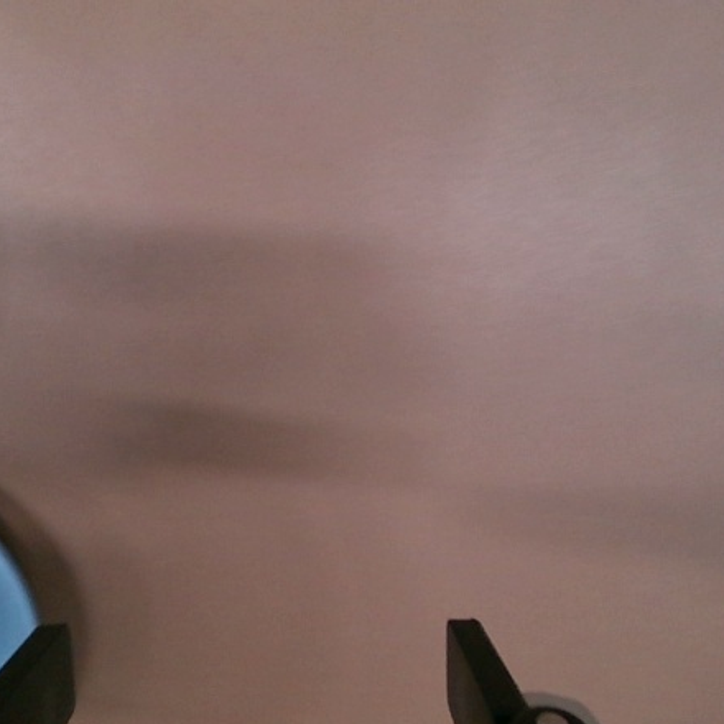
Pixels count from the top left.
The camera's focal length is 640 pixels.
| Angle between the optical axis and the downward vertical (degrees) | 11 |
